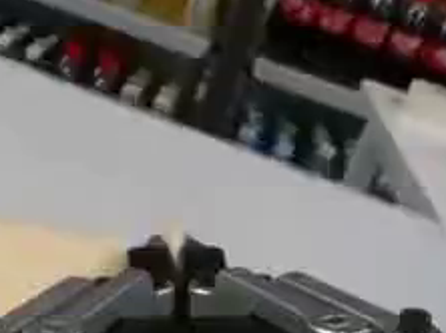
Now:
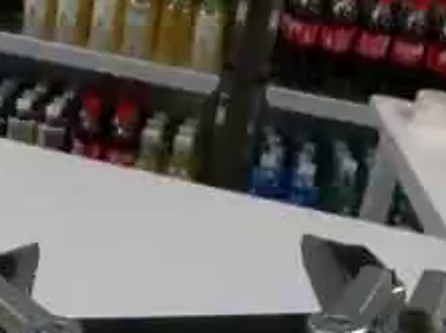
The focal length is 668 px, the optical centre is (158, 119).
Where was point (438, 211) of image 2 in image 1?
[429, 197]
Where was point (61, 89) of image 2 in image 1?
[45, 31]
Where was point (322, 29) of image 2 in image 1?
[321, 7]
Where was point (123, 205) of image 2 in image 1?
[105, 137]
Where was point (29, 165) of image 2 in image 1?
[7, 82]
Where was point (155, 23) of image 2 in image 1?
out of view
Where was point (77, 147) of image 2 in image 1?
hidden
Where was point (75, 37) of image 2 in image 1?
out of view
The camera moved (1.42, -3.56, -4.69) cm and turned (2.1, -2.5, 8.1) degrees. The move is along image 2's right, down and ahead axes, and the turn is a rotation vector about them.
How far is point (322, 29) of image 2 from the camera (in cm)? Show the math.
In image 1: (321, 7)
Lens distortion: small
With the camera's turn undone = (321, 7) rotated by (-2.1, 2.5, -8.1) degrees = (335, 7)
Parallax in y = 7 − 29 = -22 px
Pixels from centre = 7 − 119 = -112 px
Depth = (focal length × move down − pixels from centre × move ahead) / parallax = (668 × (-3.56) − (-112) × (-4.69)) / (-22) = (-2378.08 − 525.28) / (-22) = -2903.36 / (-22) = 132.0 cm
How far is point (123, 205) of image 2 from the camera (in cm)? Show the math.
In image 1: (105, 137)
Lens distortion: small
With the camera's turn undone = (105, 137) rotated by (-2.1, 2.5, -8.1) degrees = (139, 167)
Parallax in y = 167 − 205 = -38 px
Pixels from centre = 167 − 119 = 48 px
Depth = (focal length × move down − pixels from centre × move ahead) / parallax = (668 × (-3.56) − 48 × (-4.69)) / (-38) = (-2378.08 − (-225.12)) / (-38) = -2152.96 / (-38) = 56.7 cm
